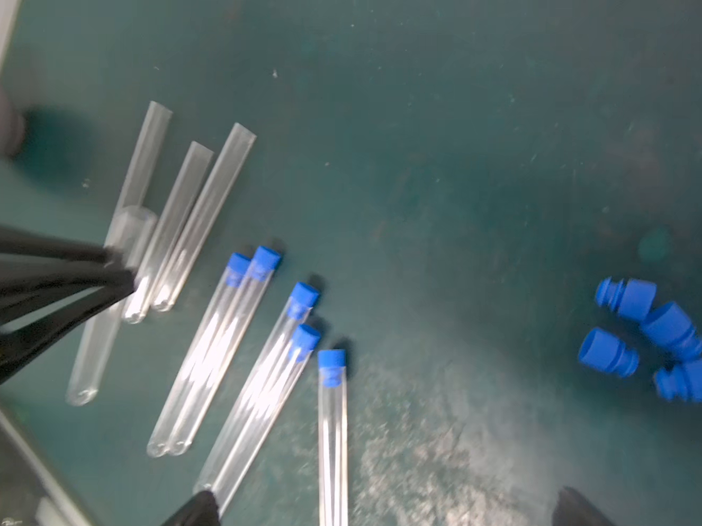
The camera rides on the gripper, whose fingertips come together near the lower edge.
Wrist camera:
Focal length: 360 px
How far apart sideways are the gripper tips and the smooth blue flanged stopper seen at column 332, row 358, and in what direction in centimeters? left by 3.0
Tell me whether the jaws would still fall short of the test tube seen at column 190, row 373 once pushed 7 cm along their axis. yes
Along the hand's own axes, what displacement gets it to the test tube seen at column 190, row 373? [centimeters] left by 14.7 / down by 7.5 / forward by 16.0
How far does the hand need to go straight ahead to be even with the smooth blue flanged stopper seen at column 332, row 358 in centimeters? 11.5
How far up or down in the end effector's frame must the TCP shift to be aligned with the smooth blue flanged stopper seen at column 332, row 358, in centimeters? down by 3.1
